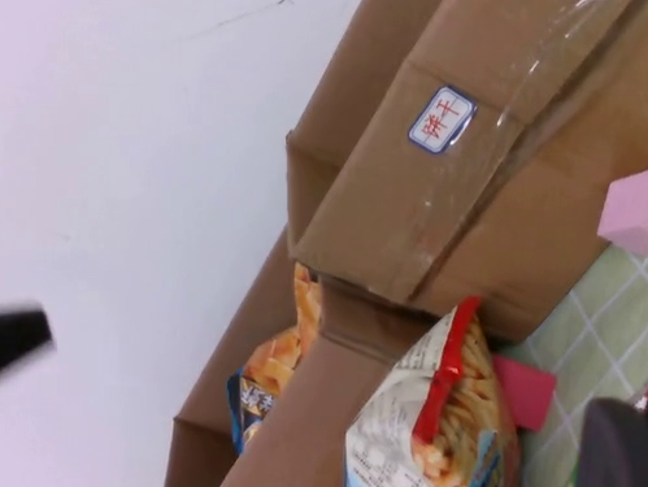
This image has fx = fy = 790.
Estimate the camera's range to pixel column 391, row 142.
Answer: 0.461 m.
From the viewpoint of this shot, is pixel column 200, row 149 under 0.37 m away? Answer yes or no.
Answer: No.
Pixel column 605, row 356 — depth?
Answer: 0.487 m.
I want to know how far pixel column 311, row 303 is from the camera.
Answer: 0.604 m.
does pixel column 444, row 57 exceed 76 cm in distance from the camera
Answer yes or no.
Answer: No.
